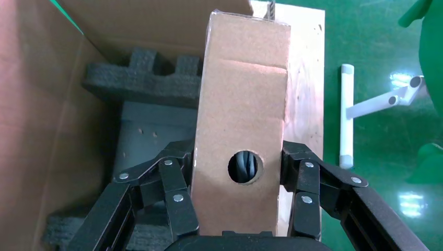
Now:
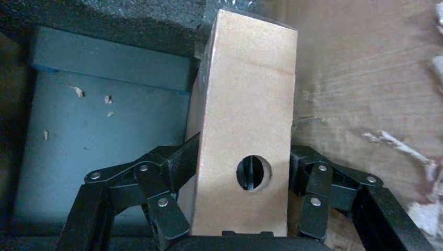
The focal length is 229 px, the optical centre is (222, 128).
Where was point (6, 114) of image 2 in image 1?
[108, 144]
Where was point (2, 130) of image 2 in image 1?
[106, 152]
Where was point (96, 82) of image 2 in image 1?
[149, 126]
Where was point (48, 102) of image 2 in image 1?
[126, 137]
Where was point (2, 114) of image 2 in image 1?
[106, 144]
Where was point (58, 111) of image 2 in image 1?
[130, 142]
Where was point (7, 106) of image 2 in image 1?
[108, 140]
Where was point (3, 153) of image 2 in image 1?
[106, 164]
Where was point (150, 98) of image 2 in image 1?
[177, 133]
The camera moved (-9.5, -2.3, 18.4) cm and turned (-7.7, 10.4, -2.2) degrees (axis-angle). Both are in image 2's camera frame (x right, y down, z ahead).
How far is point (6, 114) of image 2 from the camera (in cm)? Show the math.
Same point in image 1: (108, 144)
Lens distortion: small
With the camera's turn undone = (108, 144) rotated by (7.7, -10.4, 2.2) degrees = (50, 107)
Parallax in x = 50 − 6 = 44 px
Pixels from centre = 50 − 222 = -172 px
Depth = (focal length × move right − pixels from centre × move ahead) ÷ parallax = (229 × (-9.5) − (-172) × 18.4) ÷ 44 = (-2175.5 − (-3164.8)) ÷ 44 = 989.3 ÷ 44 = 22.5 cm
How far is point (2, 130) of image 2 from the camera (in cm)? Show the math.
Same point in image 1: (106, 152)
Lens distortion: small
With the camera's turn undone = (106, 152) rotated by (7.7, -10.4, 2.2) degrees = (48, 116)
Parallax in x = 48 − 2 = 46 px
Pixels from centre = 48 − 222 = -174 px
Depth = (focal length × move right − pixels from centre × move ahead) ÷ parallax = (229 × (-9.5) − (-174) × 18.4) ÷ 46 = (-2175.5 − (-3201.6)) ÷ 46 = 1026.1 ÷ 46 = 22.3 cm
